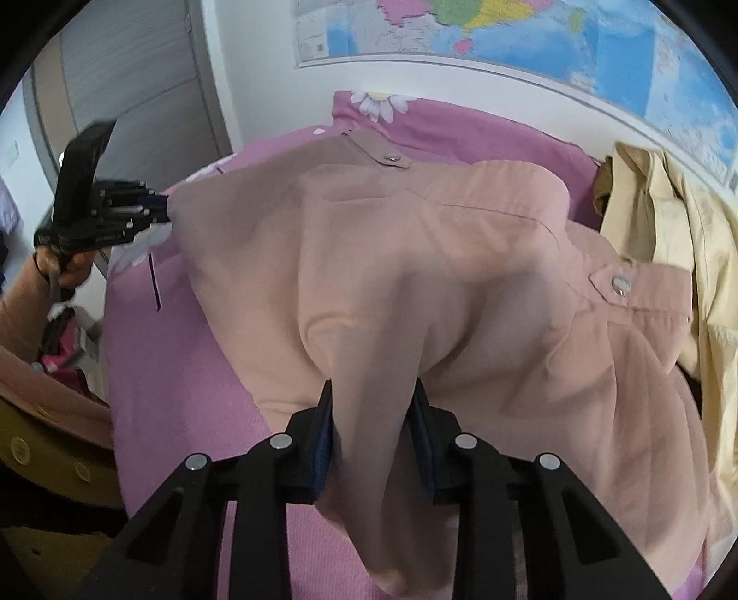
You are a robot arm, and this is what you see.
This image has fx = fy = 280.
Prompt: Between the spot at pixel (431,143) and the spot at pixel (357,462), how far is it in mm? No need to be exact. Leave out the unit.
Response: 476

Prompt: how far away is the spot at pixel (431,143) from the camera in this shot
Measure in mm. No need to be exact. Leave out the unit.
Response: 404

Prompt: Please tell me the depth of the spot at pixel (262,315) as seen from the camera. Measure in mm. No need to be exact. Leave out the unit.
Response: 142

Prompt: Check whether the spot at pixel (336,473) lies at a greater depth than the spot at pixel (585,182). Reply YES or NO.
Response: NO

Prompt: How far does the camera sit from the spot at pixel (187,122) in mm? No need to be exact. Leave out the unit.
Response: 860

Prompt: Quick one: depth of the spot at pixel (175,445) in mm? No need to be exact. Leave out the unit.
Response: 124

